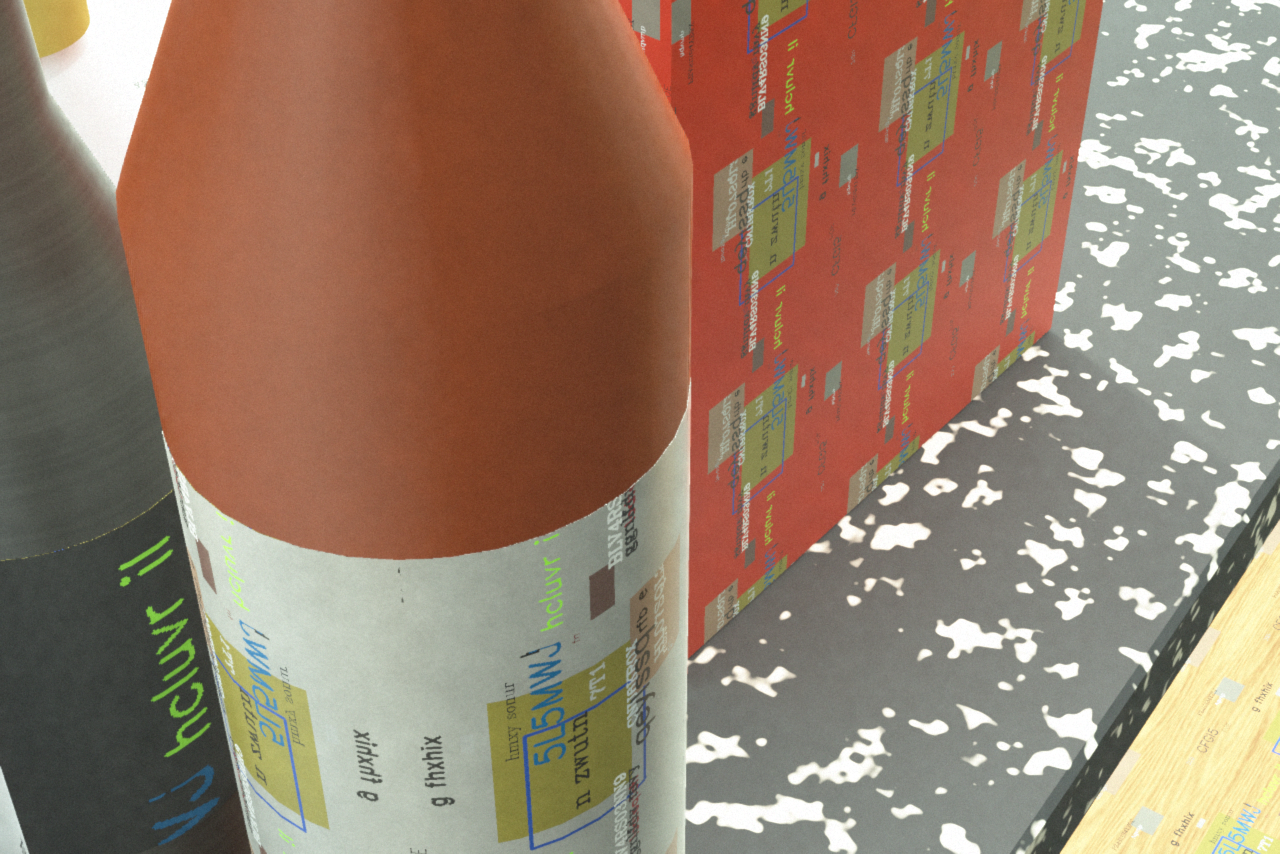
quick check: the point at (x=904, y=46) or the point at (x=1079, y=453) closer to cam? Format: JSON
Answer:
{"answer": "point at (x=904, y=46)"}
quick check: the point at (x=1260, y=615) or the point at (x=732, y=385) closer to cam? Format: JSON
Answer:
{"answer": "point at (x=732, y=385)"}
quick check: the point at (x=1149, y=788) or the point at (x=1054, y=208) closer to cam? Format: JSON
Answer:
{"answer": "point at (x=1054, y=208)"}
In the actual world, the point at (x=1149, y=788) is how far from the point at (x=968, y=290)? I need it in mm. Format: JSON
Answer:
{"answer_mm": 1236}
